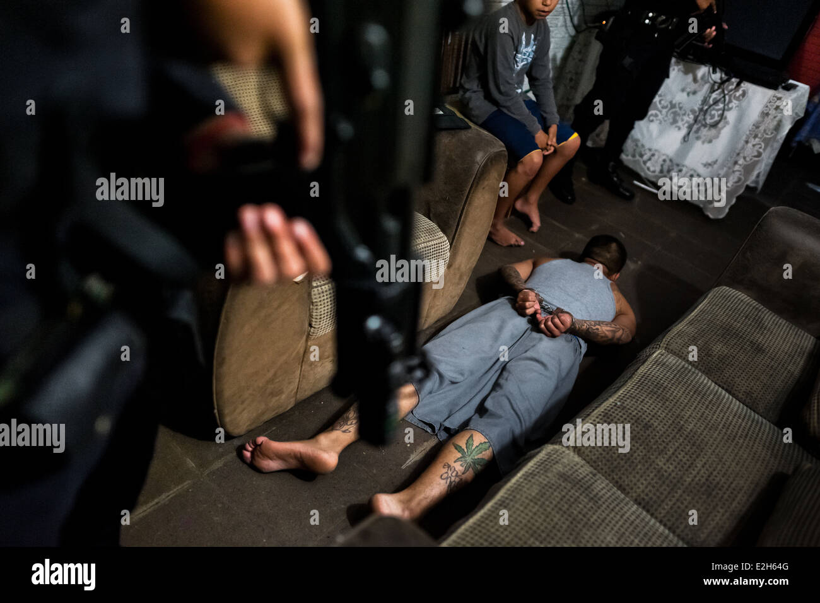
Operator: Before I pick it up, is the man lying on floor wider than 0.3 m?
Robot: yes
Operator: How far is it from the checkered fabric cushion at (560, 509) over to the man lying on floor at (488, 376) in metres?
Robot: 0.65
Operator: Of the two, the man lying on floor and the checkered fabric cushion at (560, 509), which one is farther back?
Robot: man lying on floor
